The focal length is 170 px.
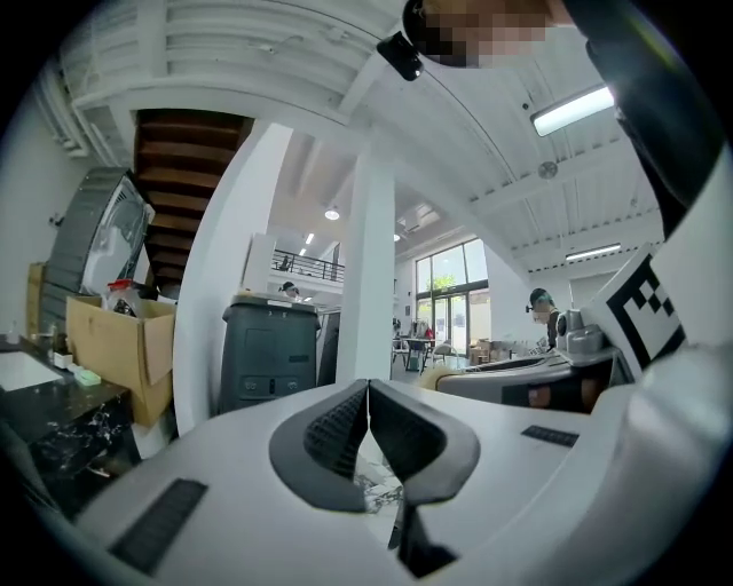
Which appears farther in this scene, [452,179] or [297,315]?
[452,179]

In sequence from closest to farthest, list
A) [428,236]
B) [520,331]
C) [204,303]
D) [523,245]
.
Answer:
1. [204,303]
2. [523,245]
3. [520,331]
4. [428,236]

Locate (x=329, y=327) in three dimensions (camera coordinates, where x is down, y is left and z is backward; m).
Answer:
(0.264, 0.294, -1.352)

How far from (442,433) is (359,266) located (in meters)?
0.851

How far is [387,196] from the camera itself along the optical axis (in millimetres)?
1027

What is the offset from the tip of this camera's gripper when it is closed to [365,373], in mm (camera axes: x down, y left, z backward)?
(318, 9, -664)

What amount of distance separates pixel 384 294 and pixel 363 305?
0.444ft

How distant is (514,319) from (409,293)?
3.659m

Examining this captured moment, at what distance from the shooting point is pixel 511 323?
12.799 feet

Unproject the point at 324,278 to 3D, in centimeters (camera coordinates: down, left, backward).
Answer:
(-58.9, 148.8, -610.7)

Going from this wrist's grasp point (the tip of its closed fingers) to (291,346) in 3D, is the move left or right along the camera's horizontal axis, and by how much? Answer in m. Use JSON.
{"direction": "left", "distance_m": 0.428}

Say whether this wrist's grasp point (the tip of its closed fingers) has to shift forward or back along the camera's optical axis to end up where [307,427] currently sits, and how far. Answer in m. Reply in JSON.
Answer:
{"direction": "back", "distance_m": 0.055}

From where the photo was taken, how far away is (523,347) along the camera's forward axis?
3246mm

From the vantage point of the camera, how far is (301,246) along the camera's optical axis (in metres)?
5.497

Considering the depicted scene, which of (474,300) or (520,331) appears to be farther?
(474,300)

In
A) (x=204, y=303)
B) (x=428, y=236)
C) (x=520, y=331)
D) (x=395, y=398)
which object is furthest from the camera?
(x=428, y=236)

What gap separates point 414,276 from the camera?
662.0 centimetres

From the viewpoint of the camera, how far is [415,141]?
1.253 metres

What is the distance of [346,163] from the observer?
281.9cm

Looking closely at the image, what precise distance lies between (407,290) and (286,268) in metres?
4.504

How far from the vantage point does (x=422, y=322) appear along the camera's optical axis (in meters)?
5.943

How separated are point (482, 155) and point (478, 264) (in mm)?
4734

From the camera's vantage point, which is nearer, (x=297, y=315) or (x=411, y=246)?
(x=297, y=315)

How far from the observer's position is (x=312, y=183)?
10.938ft

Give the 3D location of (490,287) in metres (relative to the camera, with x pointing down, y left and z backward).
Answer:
(-0.219, -3.786, -4.601)

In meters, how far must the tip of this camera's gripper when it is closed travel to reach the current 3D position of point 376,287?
0.769

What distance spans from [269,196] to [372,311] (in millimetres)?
2738
